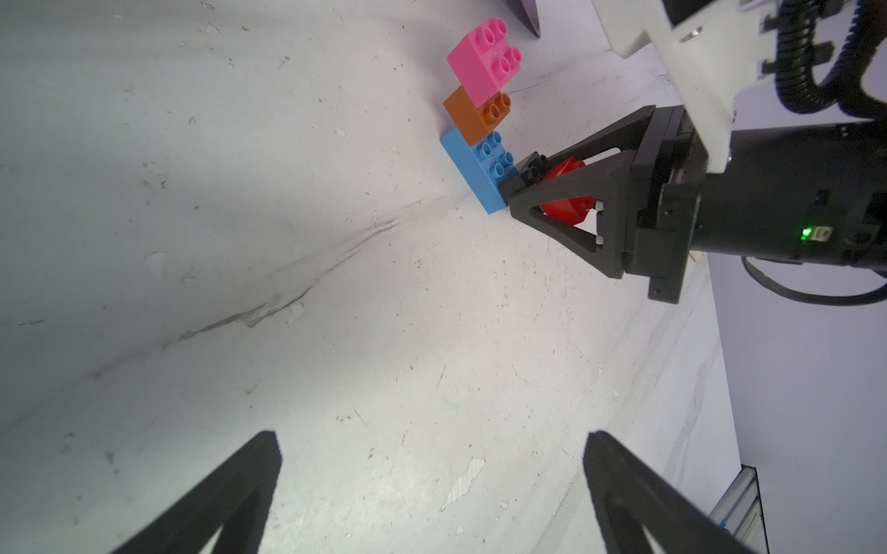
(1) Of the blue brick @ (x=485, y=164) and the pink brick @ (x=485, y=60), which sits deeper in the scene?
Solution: The blue brick is the farther one.
